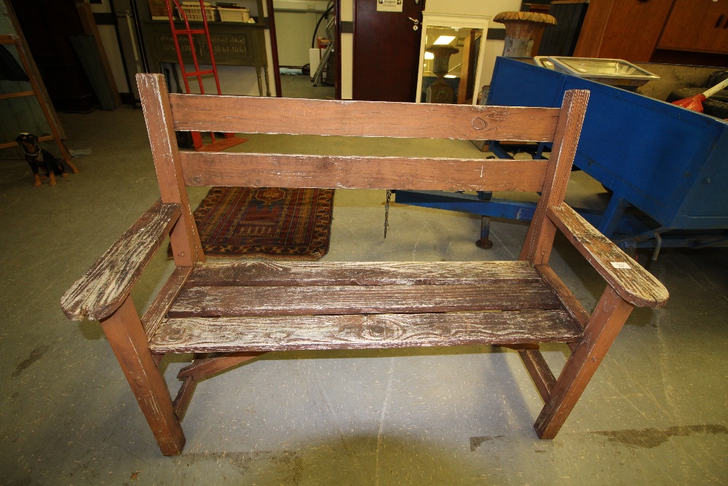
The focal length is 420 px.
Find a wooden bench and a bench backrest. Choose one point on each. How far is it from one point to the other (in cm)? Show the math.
Wooden bench: pixel (354, 288), depth ~ 103.7 cm
Bench backrest: pixel (355, 168), depth ~ 105.1 cm
Difference in the image plane ~ 30.2 cm
Depth difference = 105.1 - 103.7 = 1.4 cm
Straight-line distance = sqrt(difference in the image plane**2 + depth difference**2) = sqrt(30.2**2 + 1.4**2) = 30.2 cm
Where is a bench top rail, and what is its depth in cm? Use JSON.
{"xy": [361, 119], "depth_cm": 100.9}
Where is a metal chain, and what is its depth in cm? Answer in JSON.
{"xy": [387, 211], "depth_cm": 183.9}
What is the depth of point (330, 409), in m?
1.171
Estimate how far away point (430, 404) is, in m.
1.192
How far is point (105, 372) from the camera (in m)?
1.245
